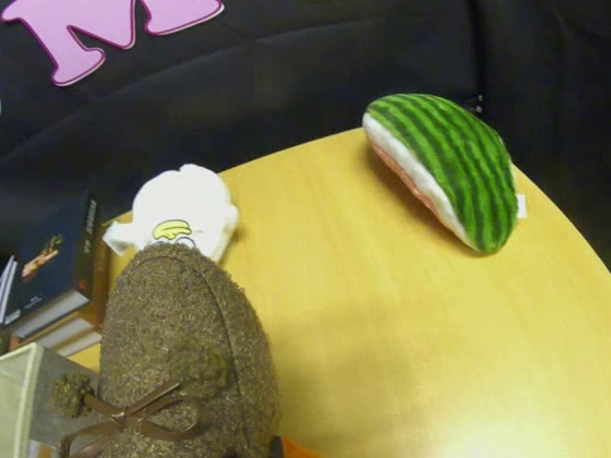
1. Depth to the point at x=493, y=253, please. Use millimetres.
398 millimetres
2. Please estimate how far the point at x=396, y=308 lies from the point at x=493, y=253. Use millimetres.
150 millimetres
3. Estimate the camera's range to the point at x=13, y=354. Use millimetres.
254 millimetres
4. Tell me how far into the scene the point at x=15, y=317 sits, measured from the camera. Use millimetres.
375 millimetres
